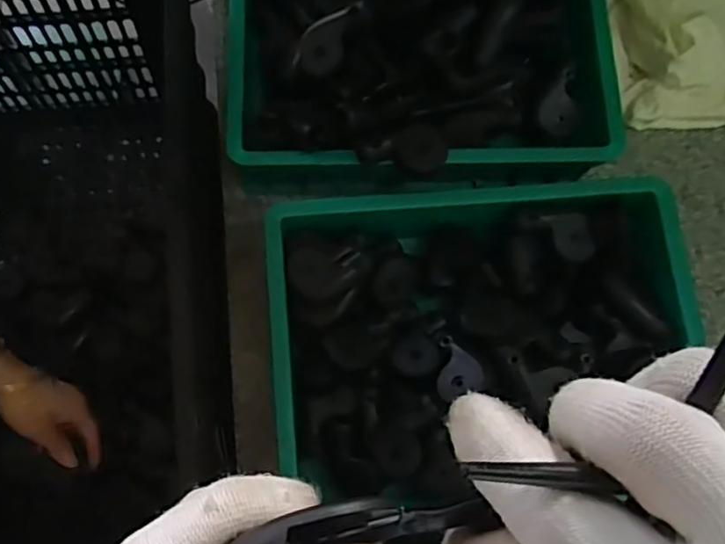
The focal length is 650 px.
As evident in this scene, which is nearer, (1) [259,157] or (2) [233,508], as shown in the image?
(2) [233,508]

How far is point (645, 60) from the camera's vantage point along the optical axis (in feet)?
2.234

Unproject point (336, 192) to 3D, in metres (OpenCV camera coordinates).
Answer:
(-0.032, -0.076, 0.642)

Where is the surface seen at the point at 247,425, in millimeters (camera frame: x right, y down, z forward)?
(-110, 141, 581)

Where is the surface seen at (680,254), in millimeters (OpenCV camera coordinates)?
(250, -12, 569)

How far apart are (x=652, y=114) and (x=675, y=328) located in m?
0.231

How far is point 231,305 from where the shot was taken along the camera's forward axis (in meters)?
0.606

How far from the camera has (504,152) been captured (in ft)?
2.093

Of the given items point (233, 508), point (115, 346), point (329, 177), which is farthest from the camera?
point (115, 346)

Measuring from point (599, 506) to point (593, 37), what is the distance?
555 millimetres

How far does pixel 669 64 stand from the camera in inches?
25.49

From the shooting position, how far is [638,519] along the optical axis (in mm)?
155

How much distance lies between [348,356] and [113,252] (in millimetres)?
359

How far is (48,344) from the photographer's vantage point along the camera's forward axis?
0.678 meters

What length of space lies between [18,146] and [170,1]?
32.1 cm

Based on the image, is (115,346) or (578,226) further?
(115,346)

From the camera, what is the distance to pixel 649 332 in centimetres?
56.7

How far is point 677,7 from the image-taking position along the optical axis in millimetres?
707

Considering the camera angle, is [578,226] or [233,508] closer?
[233,508]

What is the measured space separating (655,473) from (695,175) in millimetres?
614

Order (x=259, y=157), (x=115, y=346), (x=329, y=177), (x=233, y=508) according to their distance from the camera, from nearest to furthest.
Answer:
1. (x=233, y=508)
2. (x=259, y=157)
3. (x=329, y=177)
4. (x=115, y=346)

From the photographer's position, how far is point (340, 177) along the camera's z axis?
63.9 cm

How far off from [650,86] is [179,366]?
1.700 feet
